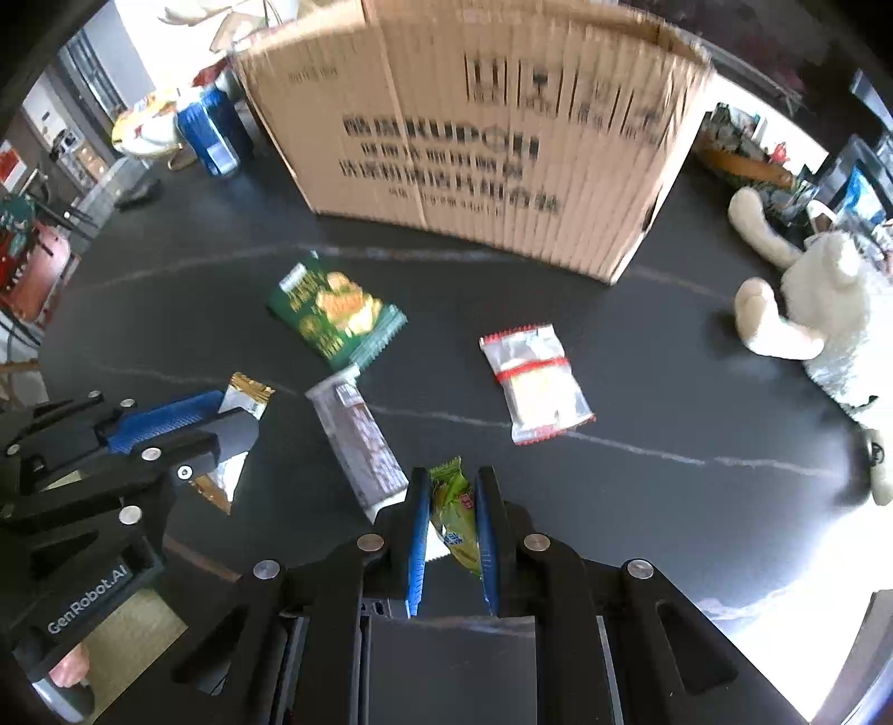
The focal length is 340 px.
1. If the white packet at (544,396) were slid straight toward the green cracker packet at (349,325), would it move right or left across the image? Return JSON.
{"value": "left"}
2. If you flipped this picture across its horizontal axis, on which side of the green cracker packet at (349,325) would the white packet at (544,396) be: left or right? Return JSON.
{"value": "right"}
